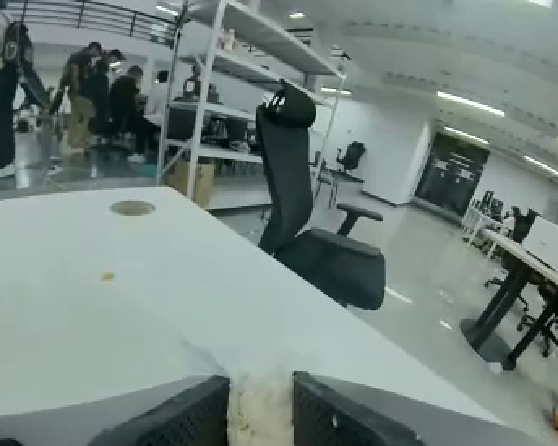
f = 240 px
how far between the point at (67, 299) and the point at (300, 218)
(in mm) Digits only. 1088
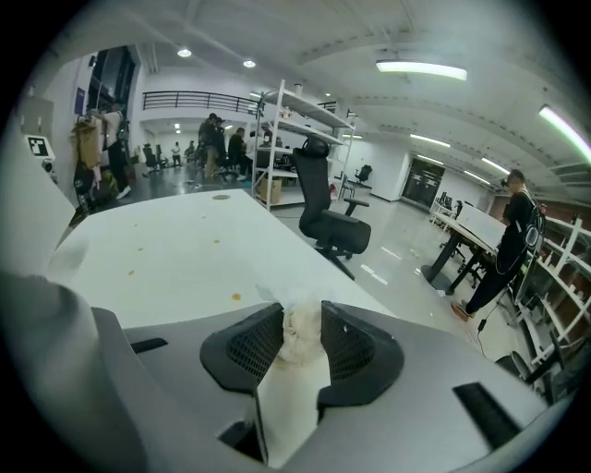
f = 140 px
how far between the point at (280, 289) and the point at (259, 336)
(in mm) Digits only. 82
